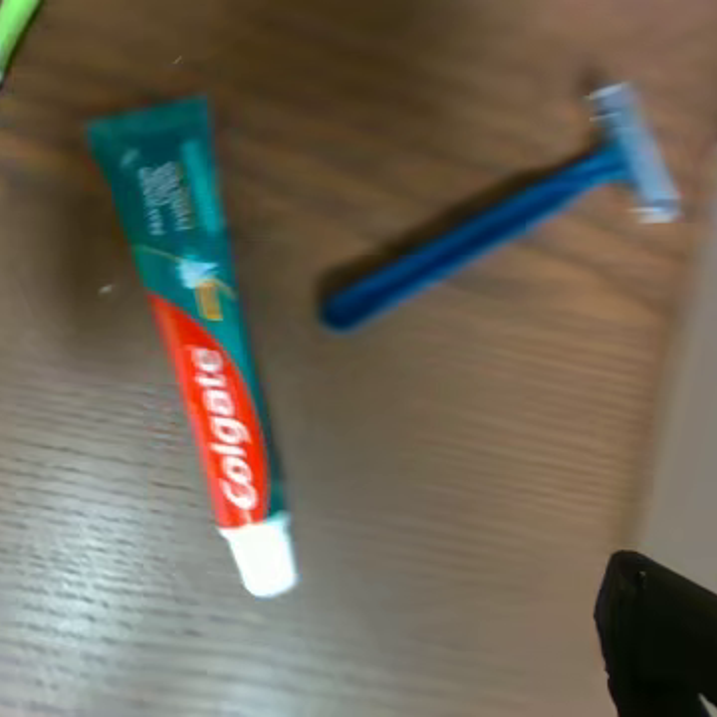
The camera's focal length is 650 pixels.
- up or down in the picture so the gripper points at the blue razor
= up
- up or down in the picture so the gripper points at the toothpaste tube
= up
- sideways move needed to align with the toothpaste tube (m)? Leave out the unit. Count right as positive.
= -0.03
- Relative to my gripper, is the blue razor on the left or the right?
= right
